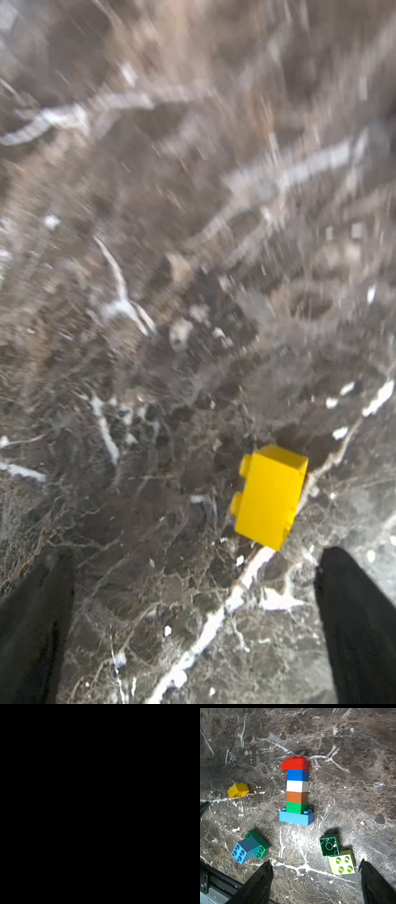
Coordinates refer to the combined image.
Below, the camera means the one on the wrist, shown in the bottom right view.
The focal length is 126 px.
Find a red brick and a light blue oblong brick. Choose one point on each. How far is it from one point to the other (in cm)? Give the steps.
Red brick: pixel (295, 763), depth ≈ 23.4 cm
Light blue oblong brick: pixel (296, 817), depth ≈ 24.0 cm
Gap in the image plane ≈ 9.5 cm
Depth gap = 24.0 − 23.4 = 0.6 cm
Straight-line distance = √(gap in the image plane² + depth gap²) = √(9.5² + 0.6²) = 9.5 cm
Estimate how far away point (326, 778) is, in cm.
24.8
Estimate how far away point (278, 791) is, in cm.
28.9
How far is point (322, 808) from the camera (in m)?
0.26
